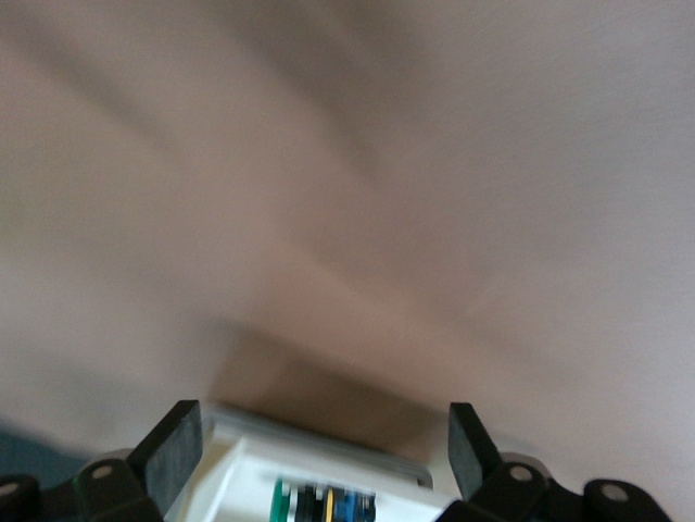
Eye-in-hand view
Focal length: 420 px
**Question:** What is the distance between the camera and the point at [568, 22]?
(A) 24 centimeters
(B) 15 centimeters
**Answer:** B

**Question:** What's the camera's distance to the point at [134, 246]?
(A) 27 centimeters
(B) 52 centimeters
(C) 14 centimeters
(D) 7 centimeters
**Answer:** A

**Question:** Which has the larger distance to the camera, the point at [340, 411] or the point at [345, 371]?
(A) the point at [340, 411]
(B) the point at [345, 371]
**Answer:** A

**Question:** Say the depth of the point at [512, 387].
(A) 110 centimeters
(B) 34 centimeters
(C) 61 centimeters
**Answer:** B

**Question:** what is distance of the point at [464, 17] to the camera
(A) 63 centimeters
(B) 31 centimeters
(C) 15 centimeters
(D) 127 centimeters
**Answer:** C

**Question:** What's the distance from my viewpoint to the point at [349, 404]?
(A) 40 centimeters
(B) 56 centimeters
**Answer:** A

